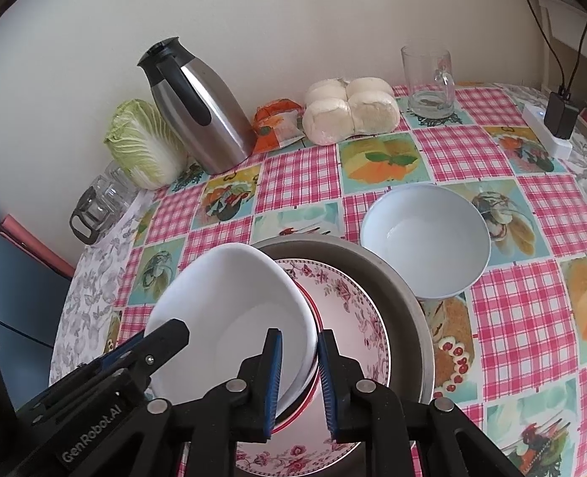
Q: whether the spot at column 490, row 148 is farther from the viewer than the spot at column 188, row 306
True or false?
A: True.
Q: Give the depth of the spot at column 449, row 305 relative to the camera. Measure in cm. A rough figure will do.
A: 20 cm.
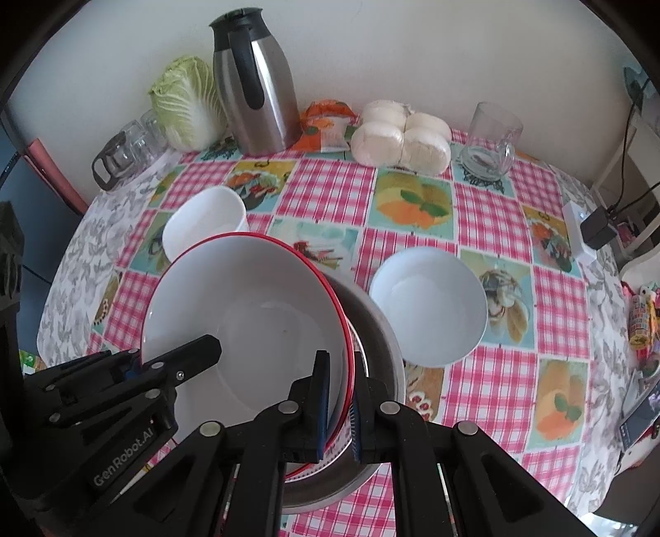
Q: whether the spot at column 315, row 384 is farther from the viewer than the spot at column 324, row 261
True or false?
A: False.
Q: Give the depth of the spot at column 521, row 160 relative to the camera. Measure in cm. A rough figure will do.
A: 35 cm.
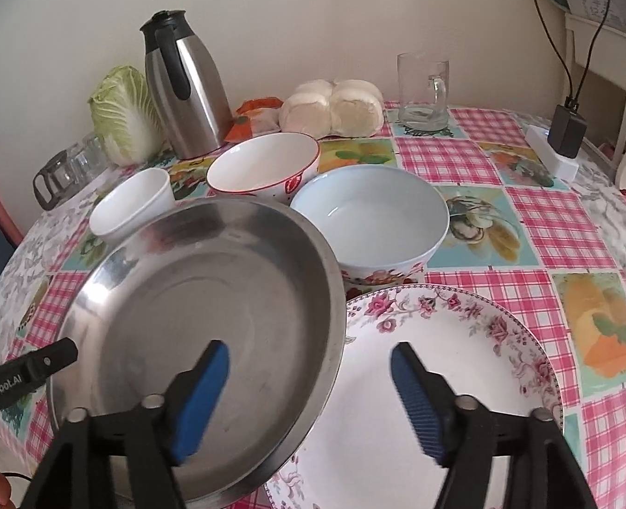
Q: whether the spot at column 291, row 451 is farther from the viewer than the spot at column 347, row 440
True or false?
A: False.
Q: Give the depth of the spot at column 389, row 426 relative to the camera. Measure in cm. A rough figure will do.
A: 14 cm.
